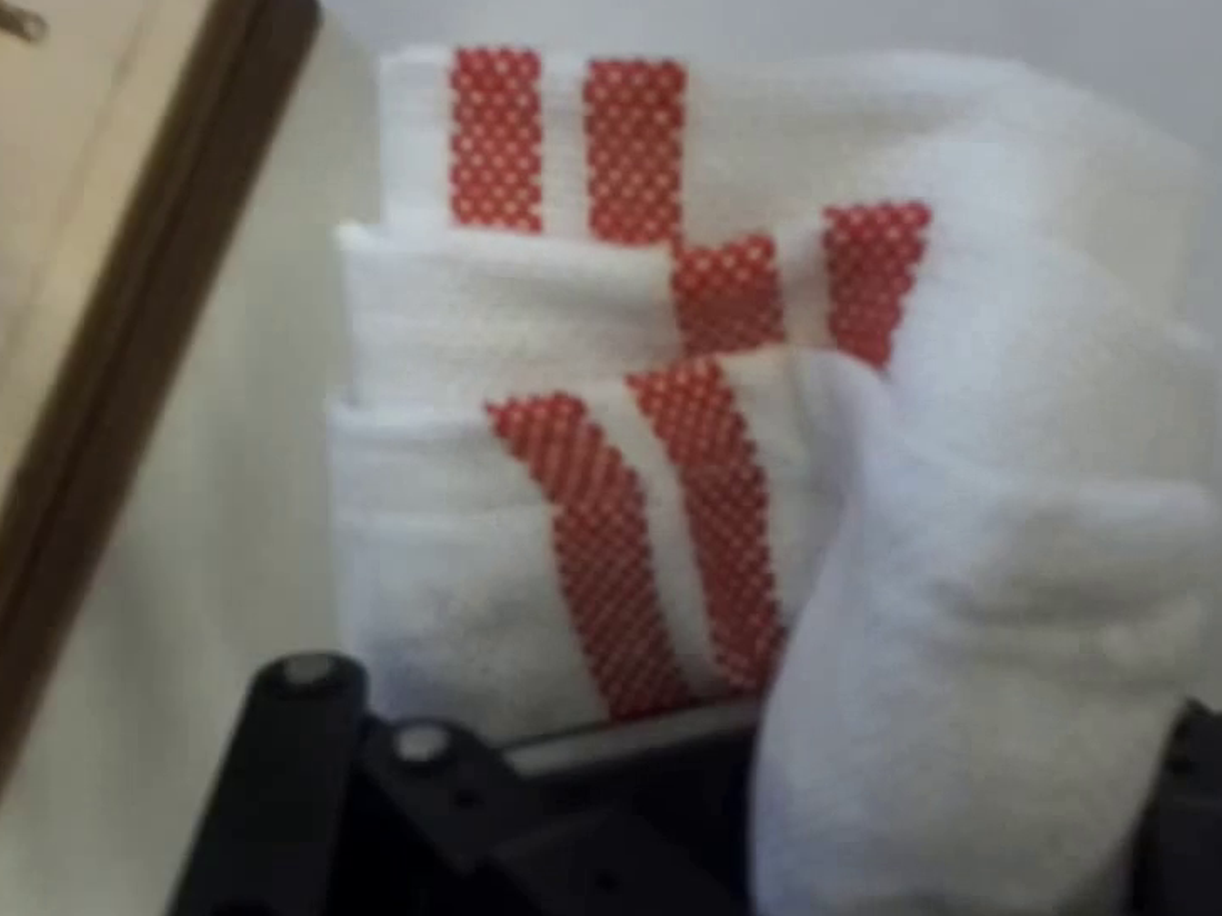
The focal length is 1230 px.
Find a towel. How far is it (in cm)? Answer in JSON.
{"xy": [774, 402], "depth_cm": 13.0}
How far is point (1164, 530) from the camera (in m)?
0.106
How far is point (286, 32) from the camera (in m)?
0.164
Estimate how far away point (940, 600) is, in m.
0.107
